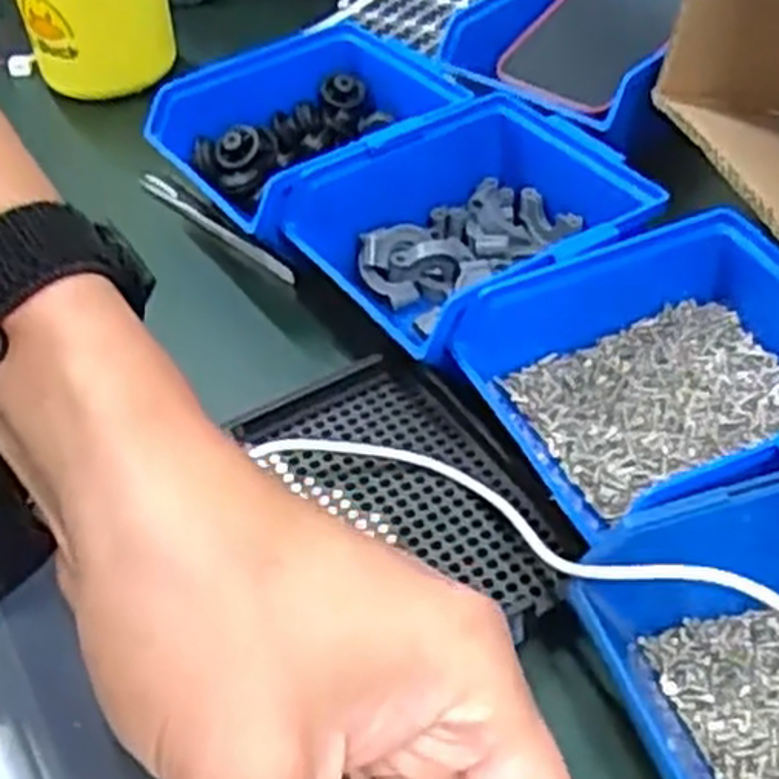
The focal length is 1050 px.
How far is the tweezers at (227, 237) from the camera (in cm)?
56.0
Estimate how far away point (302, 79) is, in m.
0.509
